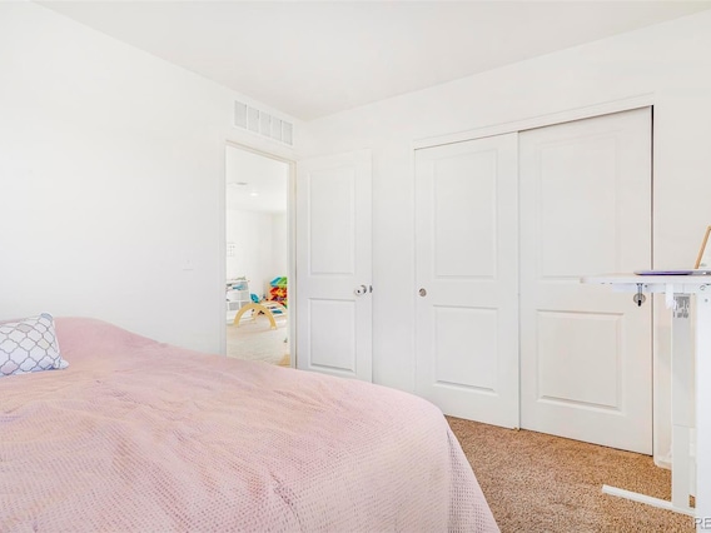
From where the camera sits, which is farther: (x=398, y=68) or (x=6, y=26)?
(x=398, y=68)

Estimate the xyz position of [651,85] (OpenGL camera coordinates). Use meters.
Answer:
(1.66, 1.02, -2.15)

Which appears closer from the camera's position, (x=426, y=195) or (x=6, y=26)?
(x=6, y=26)

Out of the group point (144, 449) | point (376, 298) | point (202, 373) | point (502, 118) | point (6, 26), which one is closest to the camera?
point (144, 449)

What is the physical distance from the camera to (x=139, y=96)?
253cm

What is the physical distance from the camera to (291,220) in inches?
145

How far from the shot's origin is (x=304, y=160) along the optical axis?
3591 mm

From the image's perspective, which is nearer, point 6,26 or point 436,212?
point 6,26

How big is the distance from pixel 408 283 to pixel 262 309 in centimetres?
403

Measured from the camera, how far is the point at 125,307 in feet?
7.99

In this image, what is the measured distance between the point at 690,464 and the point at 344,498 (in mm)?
1728

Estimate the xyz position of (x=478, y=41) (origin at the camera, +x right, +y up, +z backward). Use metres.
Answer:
(0.75, 1.36, -2.36)

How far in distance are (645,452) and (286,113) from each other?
3.52 metres

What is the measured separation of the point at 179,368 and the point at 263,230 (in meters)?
8.27

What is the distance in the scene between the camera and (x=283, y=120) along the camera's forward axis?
347 centimetres

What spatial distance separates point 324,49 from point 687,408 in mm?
2617

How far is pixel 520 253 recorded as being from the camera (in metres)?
2.59

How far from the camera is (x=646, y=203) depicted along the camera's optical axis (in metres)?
2.17

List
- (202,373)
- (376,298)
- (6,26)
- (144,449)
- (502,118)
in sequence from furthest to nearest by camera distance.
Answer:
1. (376,298)
2. (502,118)
3. (6,26)
4. (202,373)
5. (144,449)

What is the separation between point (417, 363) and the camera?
3.03 m

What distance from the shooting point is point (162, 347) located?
2161 mm

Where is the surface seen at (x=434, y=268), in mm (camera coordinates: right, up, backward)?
(601, -14, -2946)

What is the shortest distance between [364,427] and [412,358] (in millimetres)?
2076
